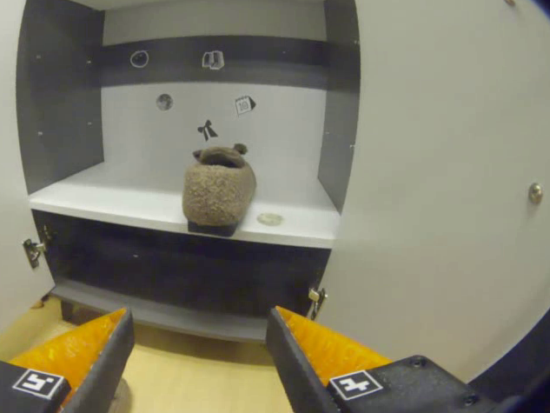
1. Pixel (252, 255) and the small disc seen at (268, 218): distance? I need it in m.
About 0.258 metres.
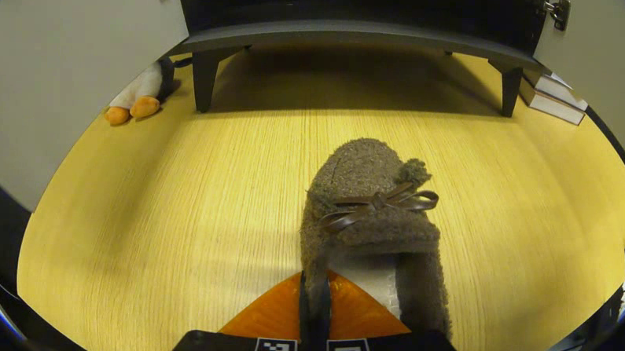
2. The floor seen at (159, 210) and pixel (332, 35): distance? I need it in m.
About 0.256 metres.
